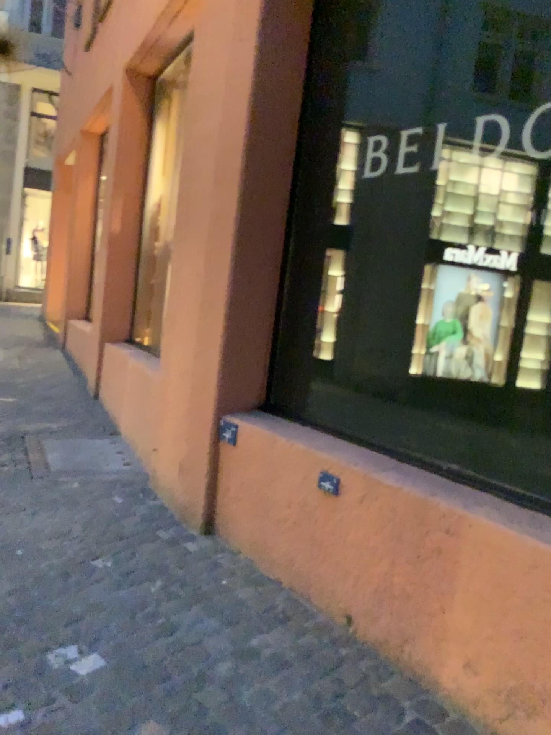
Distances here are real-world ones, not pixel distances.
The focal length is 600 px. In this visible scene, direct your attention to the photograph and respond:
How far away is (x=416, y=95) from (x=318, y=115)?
620 mm

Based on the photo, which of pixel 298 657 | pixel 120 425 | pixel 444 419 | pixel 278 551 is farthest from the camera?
pixel 120 425

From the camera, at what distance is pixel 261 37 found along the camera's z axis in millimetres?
2943

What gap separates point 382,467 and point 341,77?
6.16ft

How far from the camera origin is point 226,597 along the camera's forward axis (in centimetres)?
254

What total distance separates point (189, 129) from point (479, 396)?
2.37 m

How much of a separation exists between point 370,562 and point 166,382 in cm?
172

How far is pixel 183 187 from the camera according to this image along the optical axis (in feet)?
11.5

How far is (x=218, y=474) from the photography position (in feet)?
10.2

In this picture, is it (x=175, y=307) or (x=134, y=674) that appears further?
(x=175, y=307)

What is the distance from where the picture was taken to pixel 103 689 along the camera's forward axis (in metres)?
1.92

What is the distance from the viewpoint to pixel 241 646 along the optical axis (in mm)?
2195

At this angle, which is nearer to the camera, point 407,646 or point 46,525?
point 407,646

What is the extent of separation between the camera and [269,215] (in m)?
3.10

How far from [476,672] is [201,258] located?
2.27 metres

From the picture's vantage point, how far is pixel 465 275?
2326 millimetres

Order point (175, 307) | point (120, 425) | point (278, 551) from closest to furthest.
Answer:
point (278, 551) < point (175, 307) < point (120, 425)

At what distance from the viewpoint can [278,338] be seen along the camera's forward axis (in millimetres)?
3221

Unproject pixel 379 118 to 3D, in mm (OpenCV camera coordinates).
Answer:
(471, -1091, 2711)

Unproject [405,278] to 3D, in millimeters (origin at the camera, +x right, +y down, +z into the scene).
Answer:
(556, -346, 2564)

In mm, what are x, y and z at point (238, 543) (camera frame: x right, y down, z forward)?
(-179, 905, 2965)

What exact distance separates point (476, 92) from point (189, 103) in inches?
75.1

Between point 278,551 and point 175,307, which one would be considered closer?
point 278,551
